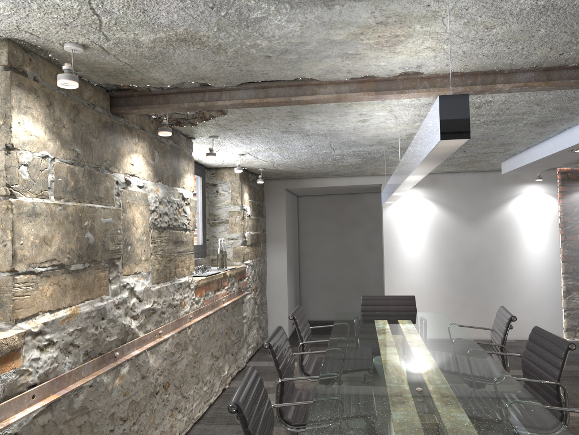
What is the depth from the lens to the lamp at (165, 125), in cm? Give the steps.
Opposite edges: (166, 113), (166, 136)
True size across the view: about 13.3 cm
Size in the image = 136 - 113 = 23 px
Focal length: about 500 px
Distance from the camera = focal length * true size / size in the image = 500 * 13.3 / 23 = 289.1 cm
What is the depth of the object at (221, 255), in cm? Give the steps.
Opposite edges: (222, 238), (222, 268)
True size across the view: about 29.2 cm
Size in the image = 268 - 238 = 30 px
Distance from the camera = focal length * true size / size in the image = 500 * 29.2 / 30 = 486.7 cm
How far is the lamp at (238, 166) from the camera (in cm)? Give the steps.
Opposite edges: (239, 153), (238, 173)
True size across the view: about 18.2 cm
Size in the image = sqrt((239 - 238)^2 + (173 - 153)^2) = 20 px
Distance from the camera = focal length * true size / size in the image = 500 * 18.2 / 20 = 455.0 cm
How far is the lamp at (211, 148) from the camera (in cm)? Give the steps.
Opposite edges: (213, 135), (210, 158)
True size across the view: about 17.8 cm
Size in the image = sqrt((213 - 210)^2 + (158 - 135)^2) = 23 px
Distance from the camera = focal length * true size / size in the image = 500 * 17.8 / 23 = 387.0 cm
